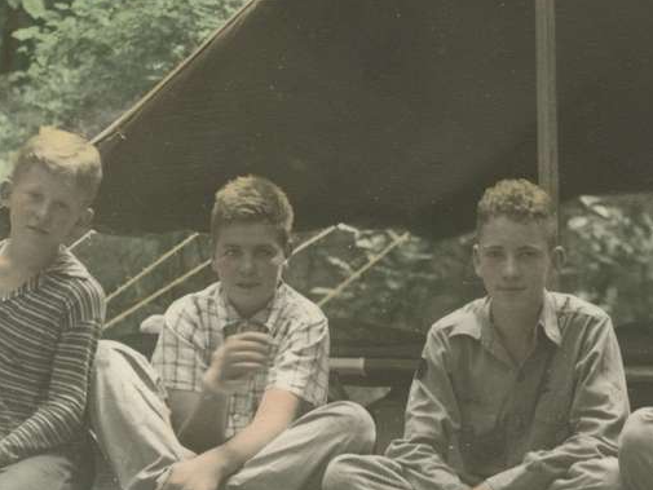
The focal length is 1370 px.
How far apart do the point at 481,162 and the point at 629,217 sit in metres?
2.31

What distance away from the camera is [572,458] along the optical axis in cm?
304

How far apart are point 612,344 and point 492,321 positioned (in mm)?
292

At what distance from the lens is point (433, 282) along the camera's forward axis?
777 centimetres

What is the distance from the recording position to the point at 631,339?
5.38 metres

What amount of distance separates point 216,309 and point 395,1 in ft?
5.98

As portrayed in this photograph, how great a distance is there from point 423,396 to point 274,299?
44cm

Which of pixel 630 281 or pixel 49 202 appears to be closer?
pixel 49 202

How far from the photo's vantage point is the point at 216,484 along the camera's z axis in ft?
10.2

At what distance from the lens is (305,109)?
16.8 ft

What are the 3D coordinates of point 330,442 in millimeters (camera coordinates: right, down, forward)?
(10, 460, 3203)

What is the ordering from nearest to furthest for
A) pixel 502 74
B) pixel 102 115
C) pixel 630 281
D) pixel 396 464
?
pixel 396 464 < pixel 502 74 < pixel 102 115 < pixel 630 281

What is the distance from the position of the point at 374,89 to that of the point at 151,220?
3.24ft

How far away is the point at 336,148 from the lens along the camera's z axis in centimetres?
559

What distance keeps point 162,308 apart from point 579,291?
251 centimetres

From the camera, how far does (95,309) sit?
3.31m

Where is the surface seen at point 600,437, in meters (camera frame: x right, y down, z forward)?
(0.62, 0.44, 3.08)

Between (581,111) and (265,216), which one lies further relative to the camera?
(581,111)

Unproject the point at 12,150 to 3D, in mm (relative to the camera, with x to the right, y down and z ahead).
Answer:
(-1379, -416, 6161)

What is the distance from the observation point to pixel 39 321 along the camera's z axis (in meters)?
3.27

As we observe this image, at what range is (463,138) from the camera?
5987mm

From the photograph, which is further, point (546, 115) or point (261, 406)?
point (546, 115)

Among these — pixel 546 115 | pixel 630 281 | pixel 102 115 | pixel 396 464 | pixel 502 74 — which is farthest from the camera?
pixel 630 281
